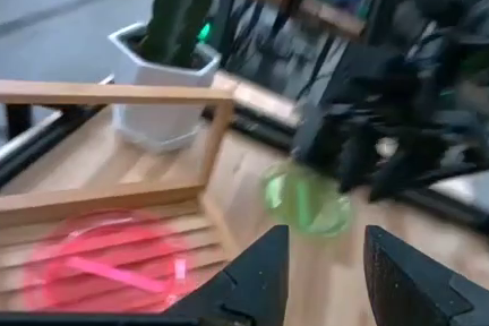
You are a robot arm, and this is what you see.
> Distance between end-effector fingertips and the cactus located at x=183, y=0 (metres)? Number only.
0.443
